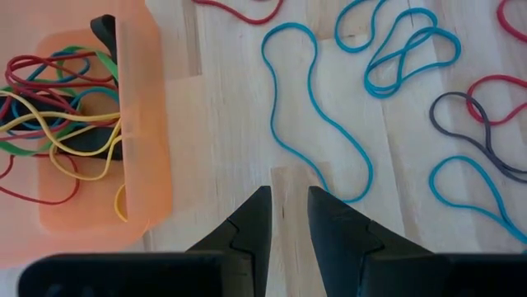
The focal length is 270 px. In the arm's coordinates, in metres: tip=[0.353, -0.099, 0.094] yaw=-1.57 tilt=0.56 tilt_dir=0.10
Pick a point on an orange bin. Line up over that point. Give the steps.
Orange bin: at (79, 226)
Going straight down, the gripper lands at: (287, 202)
Error right in the image ≈ -0.159 m
Error up in the image ≈ -0.018 m
Image right, in the arm's axes = (cos(yaw), sin(yaw)) = (cos(-1.57), sin(-1.57)) = (0.001, -1.000)
Image up, in the arm's axes = (-sin(yaw), cos(yaw)) = (1.000, 0.001)
Move = error right × image right + error up × image up = -0.159 × (0.001, -1.000) + (-0.018) × (1.000, 0.001) = (-0.018, 0.159) m
Goal = tip + move = (0.353, -0.099) + (-0.018, 0.159) = (0.335, 0.060) m
Length of the move = √((-0.018)² + 0.159²) = 0.160 m
Lined up already (within 0.02 m)? 0.160 ≥ 0.02, so no
